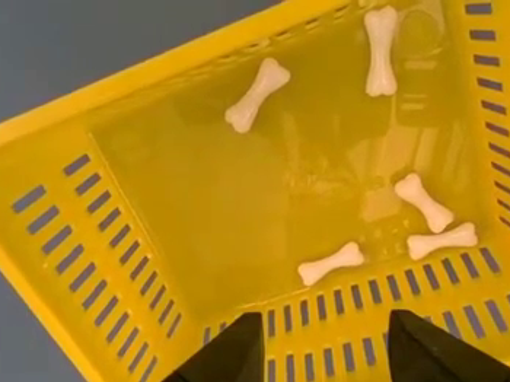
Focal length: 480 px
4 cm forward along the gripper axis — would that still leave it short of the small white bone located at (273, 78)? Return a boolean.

true

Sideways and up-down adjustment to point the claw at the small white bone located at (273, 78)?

1.4 cm to the left, 5.7 cm up

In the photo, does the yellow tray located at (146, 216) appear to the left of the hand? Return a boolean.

true

